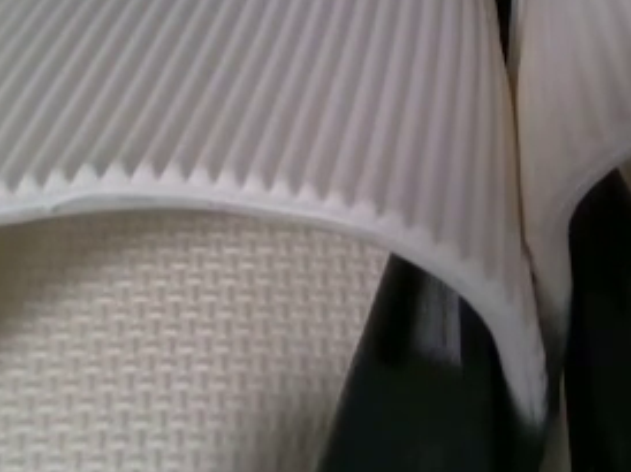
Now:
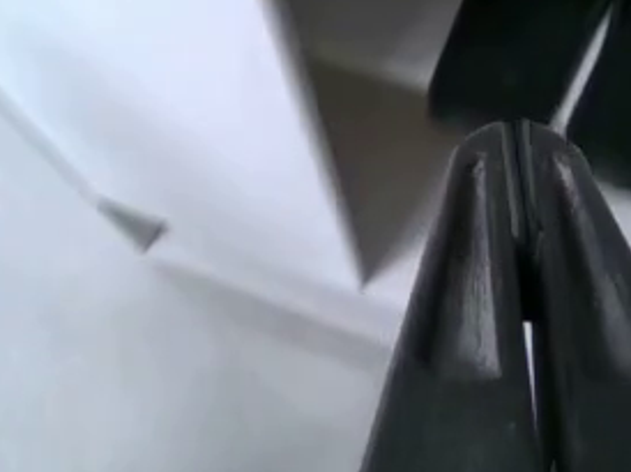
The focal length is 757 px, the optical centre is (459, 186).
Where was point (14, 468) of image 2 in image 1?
out of view
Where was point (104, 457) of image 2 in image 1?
out of view
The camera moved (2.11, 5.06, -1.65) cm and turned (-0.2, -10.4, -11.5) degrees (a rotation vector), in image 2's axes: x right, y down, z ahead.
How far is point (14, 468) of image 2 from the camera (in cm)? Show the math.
Same point in image 1: out of view, so can't triangulate
Depth by eye ≈ 75.4 cm
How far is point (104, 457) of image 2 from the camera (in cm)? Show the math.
Same point in image 1: out of view, so can't triangulate
Depth by eye ≈ 75.6 cm
